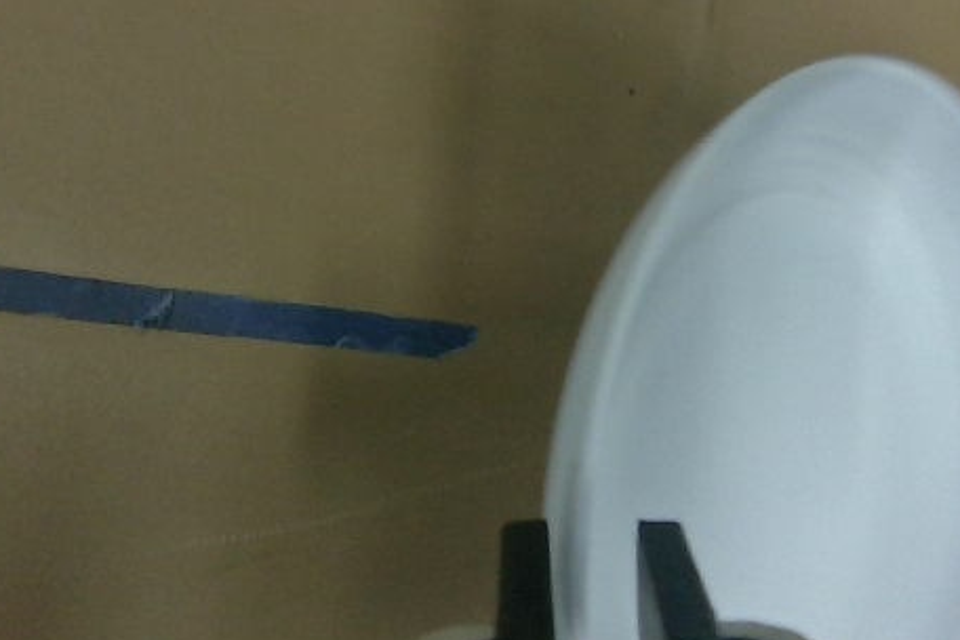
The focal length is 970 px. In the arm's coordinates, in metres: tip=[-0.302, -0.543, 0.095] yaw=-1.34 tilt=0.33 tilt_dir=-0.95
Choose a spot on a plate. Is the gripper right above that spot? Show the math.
Plate: pixel (817, 377)
Spot straight below the gripper: (590, 582)
Error right in the picture ≈ 0.082 m
Error up in the picture ≈ 0.023 m
Picture right, in the arm's axes = (cos(yaw), sin(yaw)) = (cos(-1.34), sin(-1.34)) = (0.229, -0.973)
Picture up, in the arm's axes = (-sin(yaw), cos(yaw)) = (0.973, 0.229)
Move = error right × picture right + error up × picture up = 0.082 × (0.229, -0.973) + 0.023 × (0.973, 0.229) = (0.041, -0.075) m
Goal = tip + move = (-0.302, -0.543) + (0.041, -0.075) = (-0.261, -0.618) m
Length of the move = √(0.041² + (-0.075)²) = 0.085 m
Lined up (within 0.02 m)? 0.085 ≥ 0.02, so no
